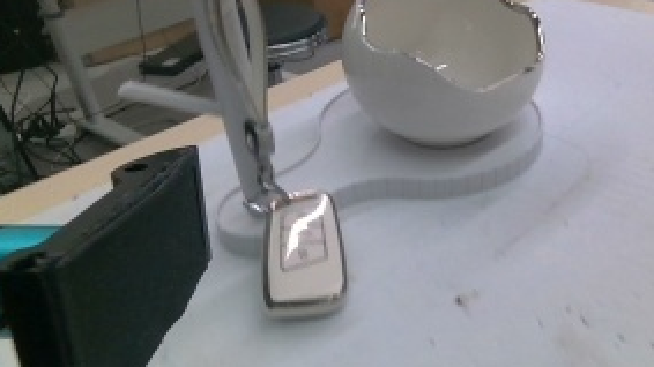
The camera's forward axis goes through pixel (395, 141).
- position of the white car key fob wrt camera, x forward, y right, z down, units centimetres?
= (24.4, -4.5, 6.9)
